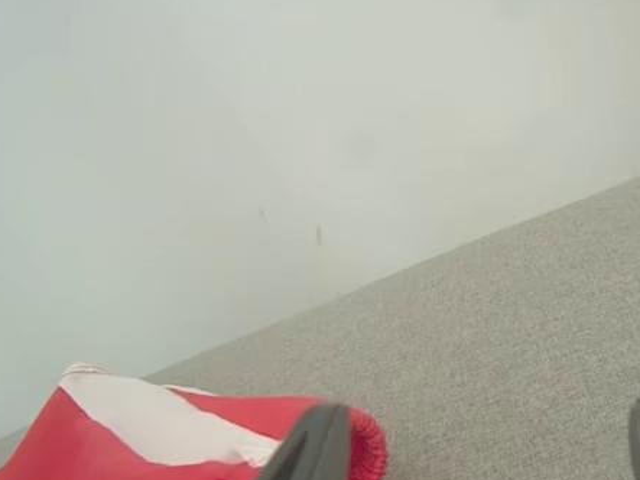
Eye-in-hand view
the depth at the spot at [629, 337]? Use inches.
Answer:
about 10.2 inches
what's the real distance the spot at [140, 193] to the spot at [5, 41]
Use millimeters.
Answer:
about 134 millimeters
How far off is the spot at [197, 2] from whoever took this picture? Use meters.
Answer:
about 0.595 meters
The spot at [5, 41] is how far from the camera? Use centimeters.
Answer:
about 62.6 centimeters
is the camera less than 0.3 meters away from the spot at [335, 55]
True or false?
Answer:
false
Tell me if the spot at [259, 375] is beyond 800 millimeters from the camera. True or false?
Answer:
false
